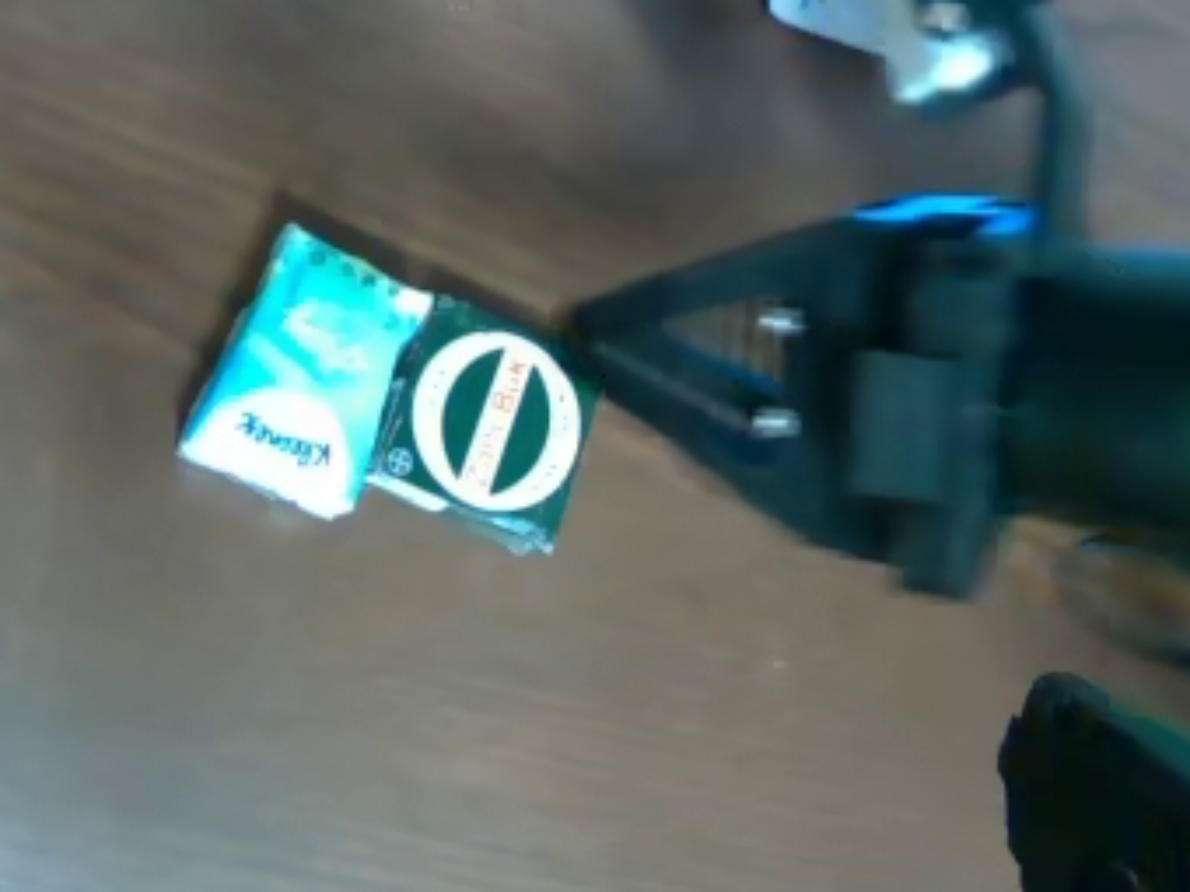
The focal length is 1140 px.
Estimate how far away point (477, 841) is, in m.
0.350
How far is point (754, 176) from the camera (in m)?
0.445
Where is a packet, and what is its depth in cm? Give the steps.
Location: (285, 421)
Opposite edges: (260, 488), (359, 260)
Size in pixels = √((359 − 260)² + (488 − 260)²) = 249 px
True size ≈ 7.4 cm
Distance = focal length × true size / size in pixels = 1140 × 7.4 / 249 = 33.9 cm
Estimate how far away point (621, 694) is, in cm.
37.8
